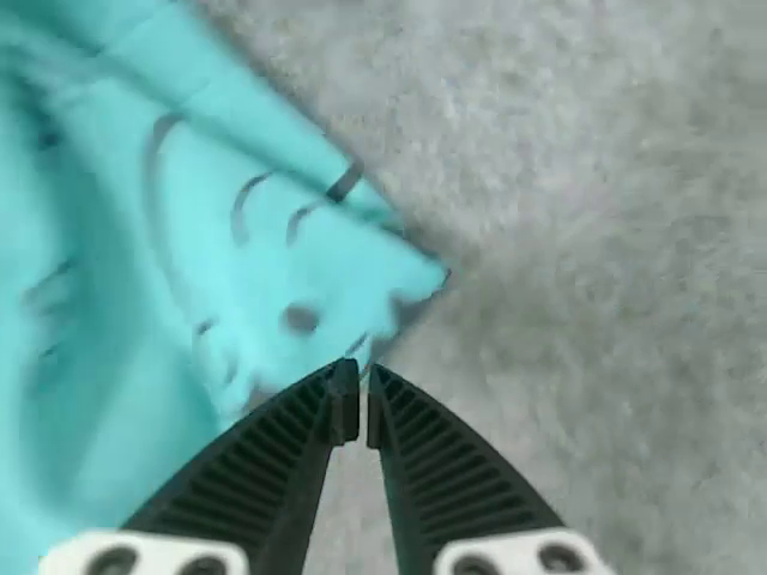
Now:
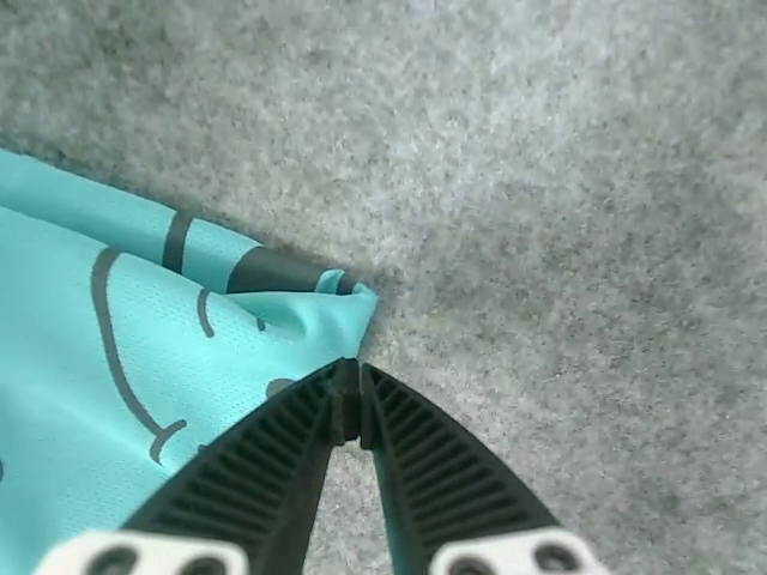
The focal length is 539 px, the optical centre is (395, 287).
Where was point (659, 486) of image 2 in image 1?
[632, 531]
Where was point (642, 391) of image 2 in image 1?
[649, 446]
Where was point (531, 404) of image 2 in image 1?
[561, 430]
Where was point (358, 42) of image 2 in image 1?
[547, 82]
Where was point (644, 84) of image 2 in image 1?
[742, 201]
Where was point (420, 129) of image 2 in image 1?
[566, 171]
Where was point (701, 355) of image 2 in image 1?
[701, 431]
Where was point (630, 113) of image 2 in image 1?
[725, 220]
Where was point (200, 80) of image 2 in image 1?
[406, 60]
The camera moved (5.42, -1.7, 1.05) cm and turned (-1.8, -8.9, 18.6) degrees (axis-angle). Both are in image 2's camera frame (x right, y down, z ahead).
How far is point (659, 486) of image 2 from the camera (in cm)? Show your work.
In image 1: (632, 531)
Lens distortion: small
With the camera's turn undone = (632, 531) rotated by (1.8, 8.9, -18.6) degrees = (807, 424)
Parallax in x = 807 - 659 = 148 px
Pixels from centre = 807 - 395 = 412 px
Depth = (focal length * move right - pixels from centre * move ahead) / parallax = (539 * 5.42 - 412 * 1.05) / 148 = (2921.38 - 432.6) / 148 = 2488.78 / 148 = 16.8 cm
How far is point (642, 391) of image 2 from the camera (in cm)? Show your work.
In image 1: (649, 446)
Lens distortion: small
With the camera's turn undone = (649, 446) rotated by (1.8, 8.9, -18.6) degrees = (797, 331)
Parallax in x = 797 - 642 = 155 px
Pixels from centre = 797 - 395 = 402 px
Depth = (focal length * move right - pixels from centre * move ahead) / parallax = (539 * 5.42 - 402 * 1.05) / 155 = (2921.38 - 422.1) / 155 = 2499.28 / 155 = 16.1 cm
